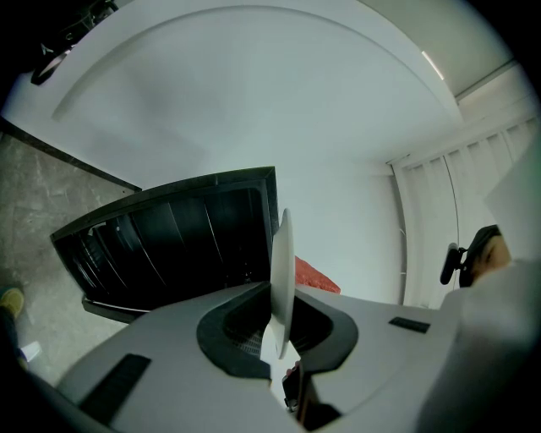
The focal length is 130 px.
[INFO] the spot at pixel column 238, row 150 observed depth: 68 cm.
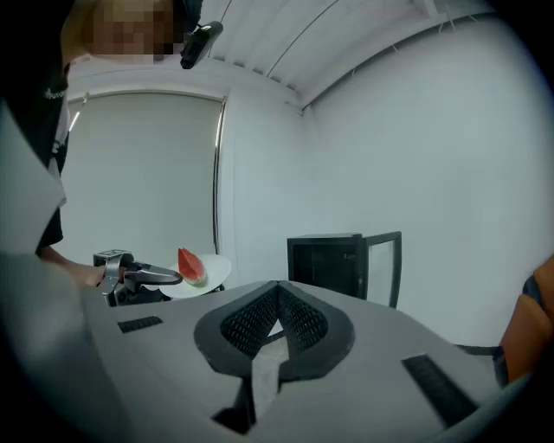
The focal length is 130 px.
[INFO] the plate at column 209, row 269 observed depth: 25 cm.
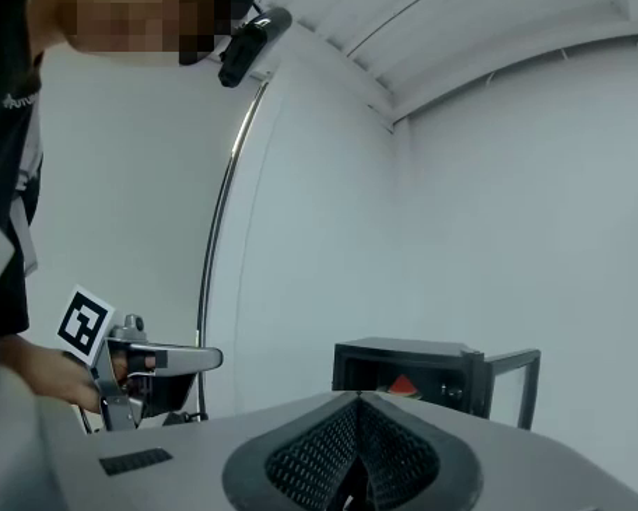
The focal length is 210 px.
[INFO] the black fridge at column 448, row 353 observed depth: 40 cm.
